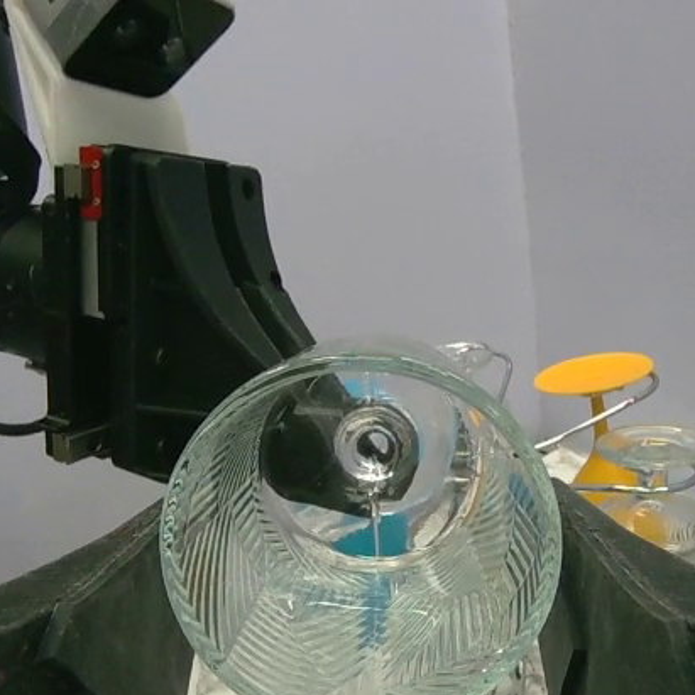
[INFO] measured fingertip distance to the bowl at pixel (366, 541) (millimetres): 11
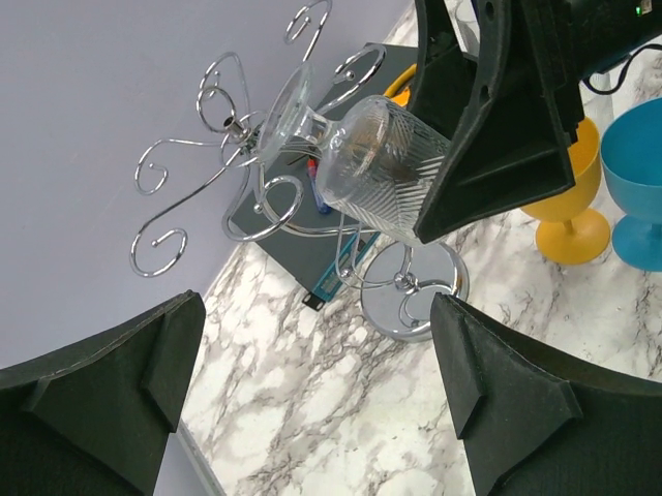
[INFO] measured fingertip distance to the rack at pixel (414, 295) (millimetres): 386
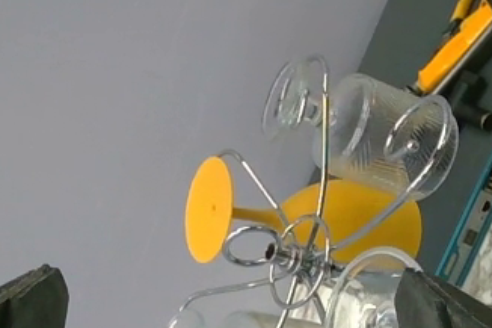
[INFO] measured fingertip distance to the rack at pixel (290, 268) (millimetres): 191
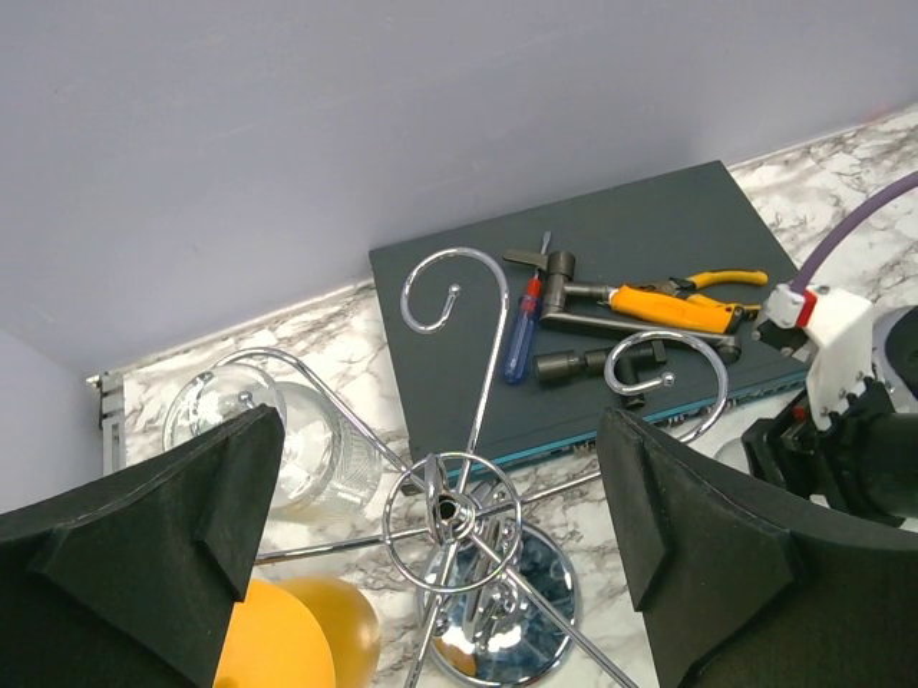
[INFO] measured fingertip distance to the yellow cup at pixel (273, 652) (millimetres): 114
